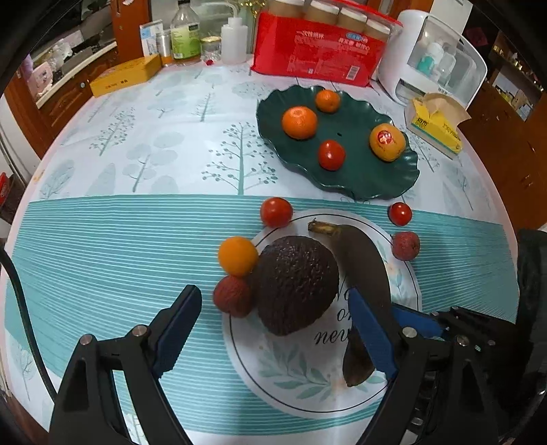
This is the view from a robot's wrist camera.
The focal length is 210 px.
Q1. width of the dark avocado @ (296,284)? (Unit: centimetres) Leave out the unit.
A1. 6.1

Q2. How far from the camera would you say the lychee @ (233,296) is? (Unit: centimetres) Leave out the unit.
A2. 14.0

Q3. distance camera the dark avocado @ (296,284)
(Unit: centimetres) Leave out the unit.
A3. 12.3

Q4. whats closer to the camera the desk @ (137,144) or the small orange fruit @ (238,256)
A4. small orange fruit

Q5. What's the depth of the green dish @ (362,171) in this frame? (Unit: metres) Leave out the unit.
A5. 0.241

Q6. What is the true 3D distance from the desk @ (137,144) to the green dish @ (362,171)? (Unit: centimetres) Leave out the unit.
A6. 30.9

